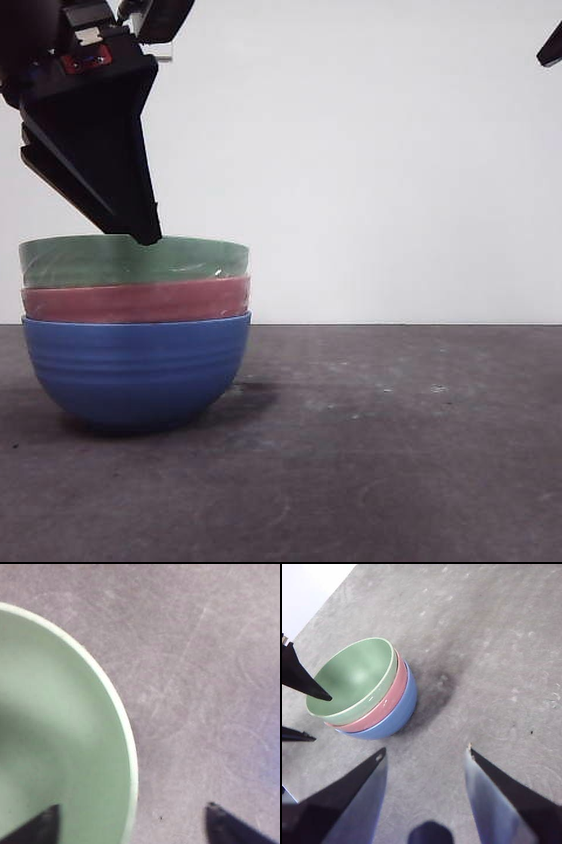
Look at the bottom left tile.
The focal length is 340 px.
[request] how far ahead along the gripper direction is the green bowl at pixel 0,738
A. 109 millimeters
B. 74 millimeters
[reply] A. 109 millimeters
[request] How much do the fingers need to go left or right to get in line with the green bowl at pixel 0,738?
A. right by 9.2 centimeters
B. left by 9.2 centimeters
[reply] B. left by 9.2 centimeters
